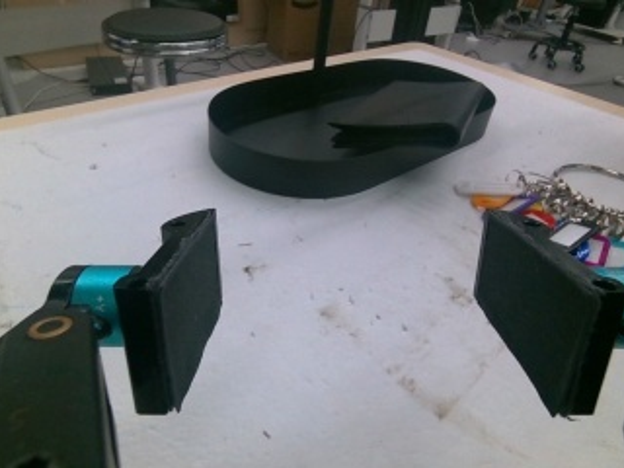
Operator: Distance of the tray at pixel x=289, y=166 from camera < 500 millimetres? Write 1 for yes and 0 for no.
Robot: 1
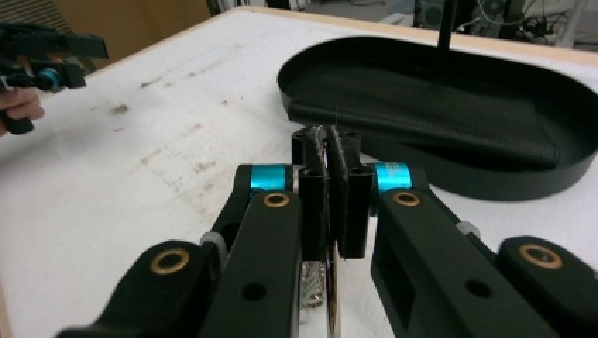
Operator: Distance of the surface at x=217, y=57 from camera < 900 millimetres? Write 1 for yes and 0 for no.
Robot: 1
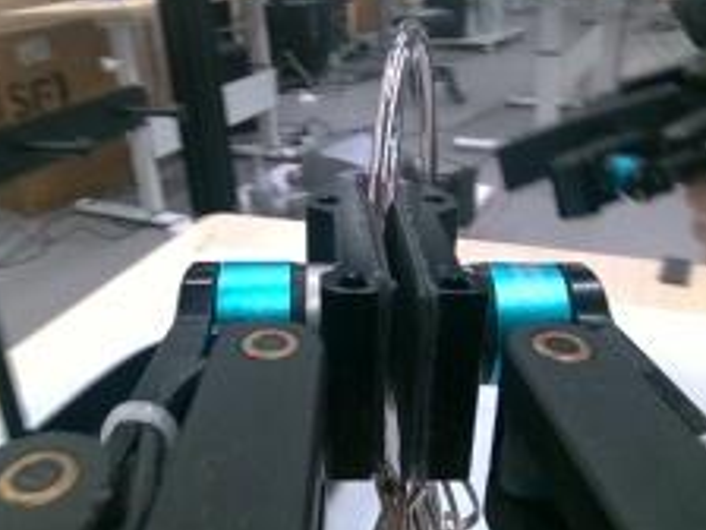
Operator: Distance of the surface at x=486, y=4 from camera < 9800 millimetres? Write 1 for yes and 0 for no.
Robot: 1
